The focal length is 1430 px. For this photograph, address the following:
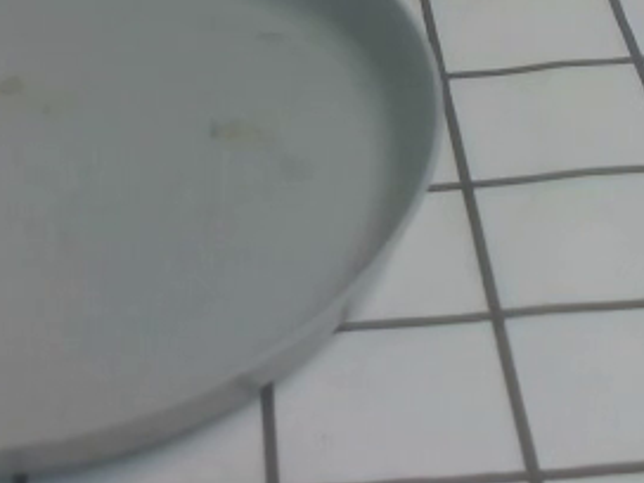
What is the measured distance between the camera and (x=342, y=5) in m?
0.36

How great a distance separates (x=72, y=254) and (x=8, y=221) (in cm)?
2.0

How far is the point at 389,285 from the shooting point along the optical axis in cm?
30.3

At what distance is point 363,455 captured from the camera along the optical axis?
273 millimetres

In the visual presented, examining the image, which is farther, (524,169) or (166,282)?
(524,169)

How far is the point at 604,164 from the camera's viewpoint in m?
0.33

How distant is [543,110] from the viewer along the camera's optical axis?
13.40 inches

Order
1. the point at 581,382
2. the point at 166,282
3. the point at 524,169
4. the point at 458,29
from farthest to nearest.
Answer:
the point at 458,29 > the point at 524,169 > the point at 166,282 > the point at 581,382

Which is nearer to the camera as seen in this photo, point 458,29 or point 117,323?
point 117,323

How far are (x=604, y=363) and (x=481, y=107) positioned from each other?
0.267ft

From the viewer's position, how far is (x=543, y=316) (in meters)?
0.29

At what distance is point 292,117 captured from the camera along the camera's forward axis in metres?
0.34

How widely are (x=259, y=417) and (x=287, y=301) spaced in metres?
0.03

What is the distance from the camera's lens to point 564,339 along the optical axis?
0.29m

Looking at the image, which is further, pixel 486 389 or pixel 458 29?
pixel 458 29

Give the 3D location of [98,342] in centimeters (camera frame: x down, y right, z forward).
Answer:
(2.1, -4.6, 29.6)

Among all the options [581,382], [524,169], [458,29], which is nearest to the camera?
[581,382]

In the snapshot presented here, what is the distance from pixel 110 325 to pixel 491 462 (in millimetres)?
84

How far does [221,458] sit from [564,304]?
0.253 feet

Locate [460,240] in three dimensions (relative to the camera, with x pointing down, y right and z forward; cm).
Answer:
(0.0, 3.0, 31.1)

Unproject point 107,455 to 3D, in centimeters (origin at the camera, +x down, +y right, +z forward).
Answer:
(4.1, -4.1, 27.6)

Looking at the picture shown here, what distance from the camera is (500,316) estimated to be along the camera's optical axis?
0.29 m

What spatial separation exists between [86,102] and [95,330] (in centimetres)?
7.5
